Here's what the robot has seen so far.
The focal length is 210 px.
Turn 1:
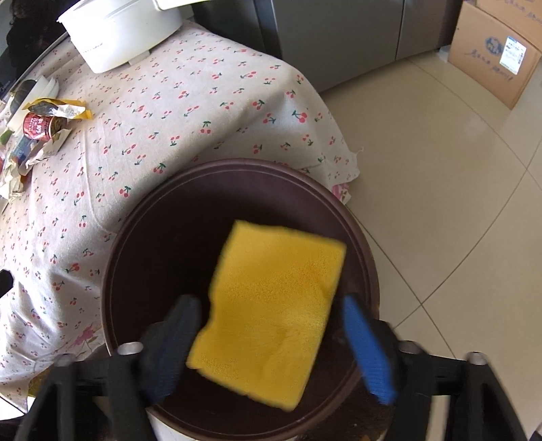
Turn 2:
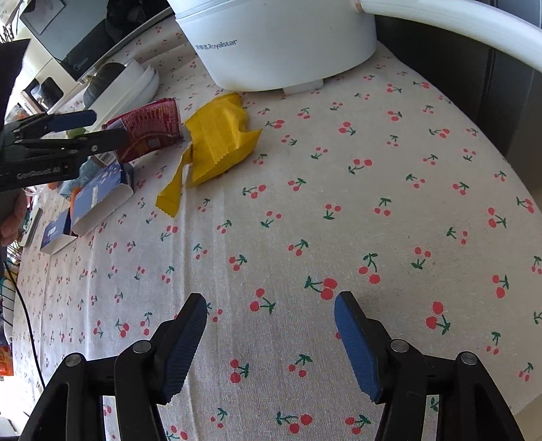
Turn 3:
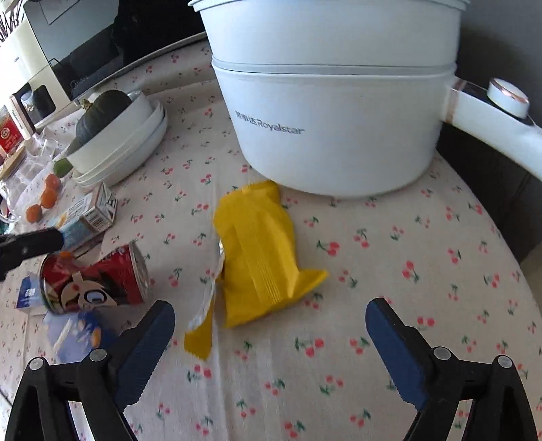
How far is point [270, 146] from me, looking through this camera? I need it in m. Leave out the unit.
0.191

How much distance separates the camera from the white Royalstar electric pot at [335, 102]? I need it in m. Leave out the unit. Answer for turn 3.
0.139

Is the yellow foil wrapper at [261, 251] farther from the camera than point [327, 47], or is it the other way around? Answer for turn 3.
yellow foil wrapper at [261, 251]

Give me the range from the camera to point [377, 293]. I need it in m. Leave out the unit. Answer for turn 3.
0.143

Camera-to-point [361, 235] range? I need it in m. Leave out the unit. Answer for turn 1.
0.172

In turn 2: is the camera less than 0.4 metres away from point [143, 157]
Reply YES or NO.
YES

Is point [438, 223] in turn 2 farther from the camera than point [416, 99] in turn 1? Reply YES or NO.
NO

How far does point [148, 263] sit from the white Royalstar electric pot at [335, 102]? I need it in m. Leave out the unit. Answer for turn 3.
0.202

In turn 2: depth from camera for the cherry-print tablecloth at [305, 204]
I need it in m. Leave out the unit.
0.146

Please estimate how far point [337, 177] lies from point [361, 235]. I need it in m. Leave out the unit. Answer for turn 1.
0.216

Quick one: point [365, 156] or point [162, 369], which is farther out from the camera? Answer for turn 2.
point [365, 156]

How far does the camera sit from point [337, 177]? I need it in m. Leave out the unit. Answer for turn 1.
0.367

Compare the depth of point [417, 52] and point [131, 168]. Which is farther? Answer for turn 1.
point [417, 52]

